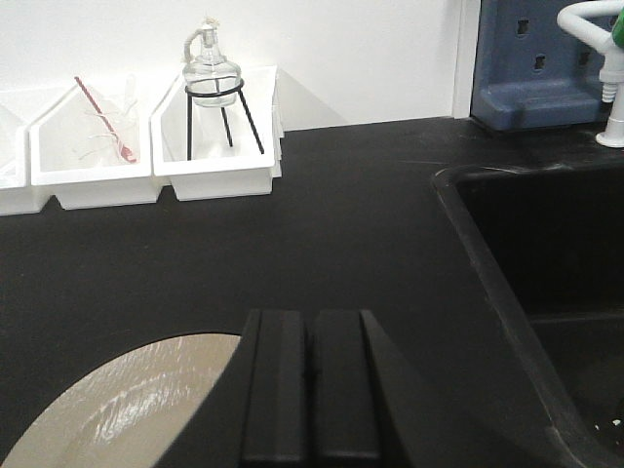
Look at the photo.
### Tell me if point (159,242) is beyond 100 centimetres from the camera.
No.

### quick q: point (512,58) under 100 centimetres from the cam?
Yes.

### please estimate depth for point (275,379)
8.9 centimetres.

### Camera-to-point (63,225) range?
63.1 centimetres.

